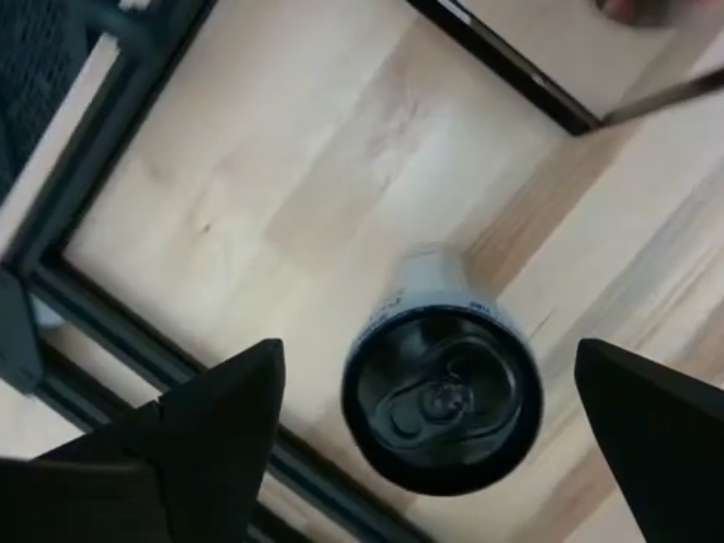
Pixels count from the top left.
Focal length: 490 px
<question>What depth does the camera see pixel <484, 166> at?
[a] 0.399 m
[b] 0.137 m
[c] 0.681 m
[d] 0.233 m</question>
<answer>d</answer>
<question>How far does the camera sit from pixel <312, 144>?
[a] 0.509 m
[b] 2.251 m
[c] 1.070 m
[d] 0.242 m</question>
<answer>d</answer>
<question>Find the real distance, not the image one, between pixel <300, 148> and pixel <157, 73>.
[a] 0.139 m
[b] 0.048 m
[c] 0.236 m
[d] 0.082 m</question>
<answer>d</answer>
